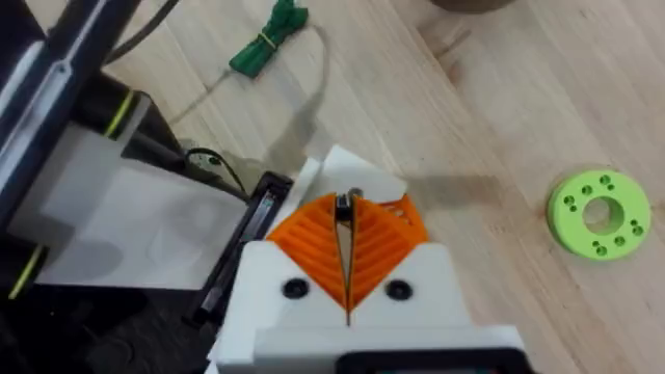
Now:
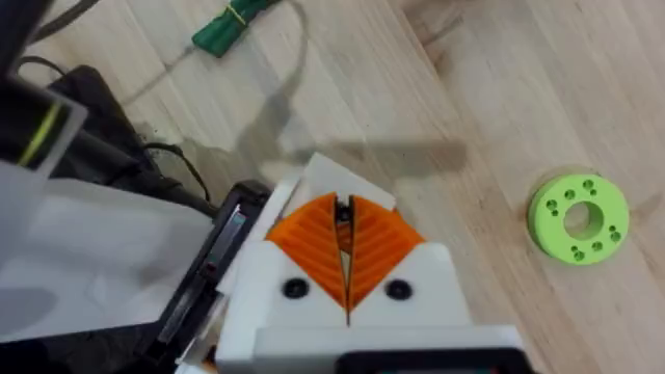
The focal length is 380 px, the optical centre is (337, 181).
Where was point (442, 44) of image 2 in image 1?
[453, 55]
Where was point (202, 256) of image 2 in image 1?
[239, 231]
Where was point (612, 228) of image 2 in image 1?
[634, 222]
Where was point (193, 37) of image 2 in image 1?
[230, 62]
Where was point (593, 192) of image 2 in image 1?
[611, 187]
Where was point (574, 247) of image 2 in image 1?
[595, 242]
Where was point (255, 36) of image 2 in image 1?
[283, 58]
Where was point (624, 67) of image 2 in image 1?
[634, 66]
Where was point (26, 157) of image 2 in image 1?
[109, 131]
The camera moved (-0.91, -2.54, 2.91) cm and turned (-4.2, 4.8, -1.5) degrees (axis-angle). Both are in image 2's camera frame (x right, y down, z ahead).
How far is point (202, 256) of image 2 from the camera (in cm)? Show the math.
Match in image 1: (239, 231)
Lens distortion: small
Without the rotation = (239, 231) rotated by (4.2, -4.8, 1.5) degrees = (204, 201)
Shift in y = 201 - 256 = -55 px
Pixels from centre = 201 - 181 = 20 px
Depth = (focal length * move down - pixels from centre * move ahead) / shift = (380 * (-2.54) - 20 * 2.91) / (-55) = (-965.2 - 58.2) / (-55) = -1023.4 / (-55) = 18.6 cm
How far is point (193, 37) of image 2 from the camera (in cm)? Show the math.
Match in image 1: (230, 62)
Lens distortion: small
Without the rotation = (230, 62) rotated by (4.2, -4.8, 1.5) degrees = (195, 23)
Shift in y = 23 - 37 = -14 px
Pixels from centre = 23 - 181 = -158 px
Depth = (focal length * move down - pixels from centre * move ahead) / shift = (380 * (-2.54) - (-158) * 2.91) / (-14) = (-965.2 - (-459.78)) / (-14) = -505.42 / (-14) = 36.1 cm
